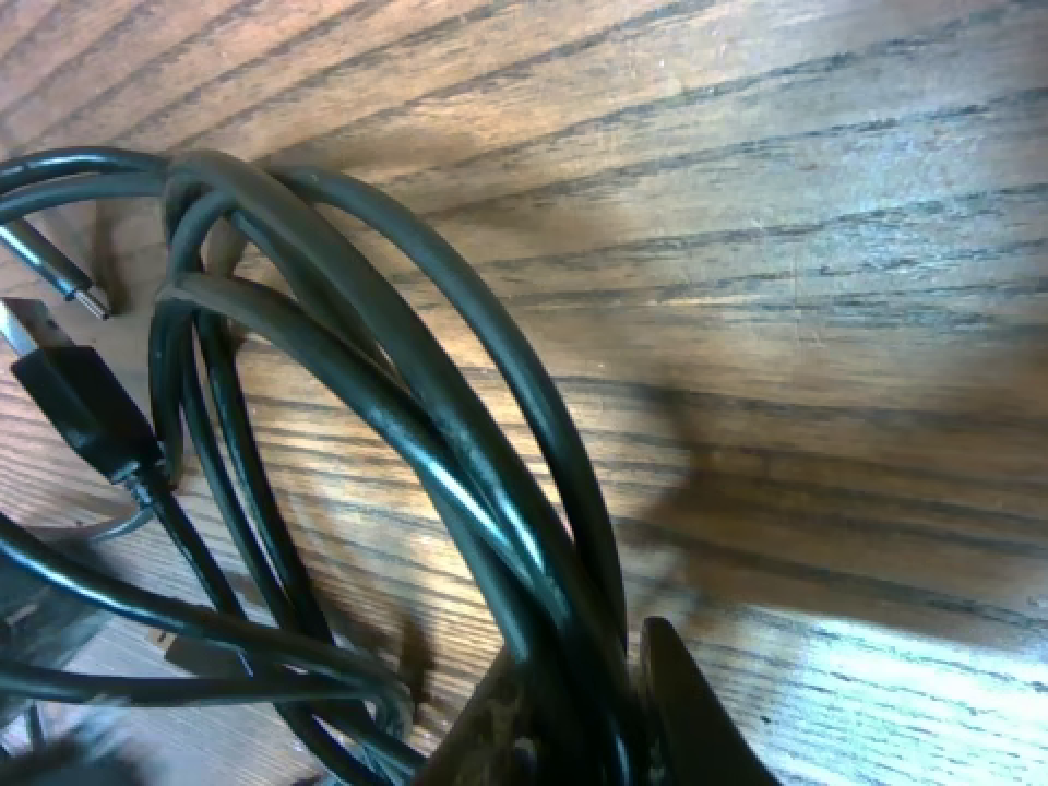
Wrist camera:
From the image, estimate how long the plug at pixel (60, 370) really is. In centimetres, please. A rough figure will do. 4 cm
